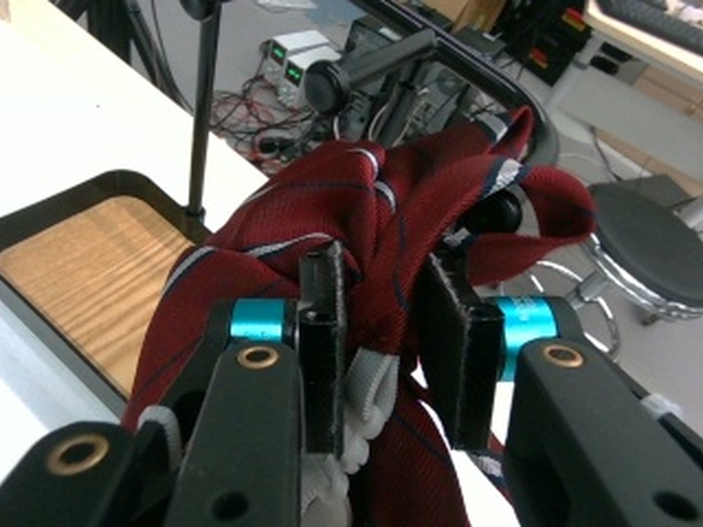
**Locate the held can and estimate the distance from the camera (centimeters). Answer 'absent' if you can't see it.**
absent

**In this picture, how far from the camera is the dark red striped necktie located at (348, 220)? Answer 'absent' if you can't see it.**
The depth is 10.9 cm.

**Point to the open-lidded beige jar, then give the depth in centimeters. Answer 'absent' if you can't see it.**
absent

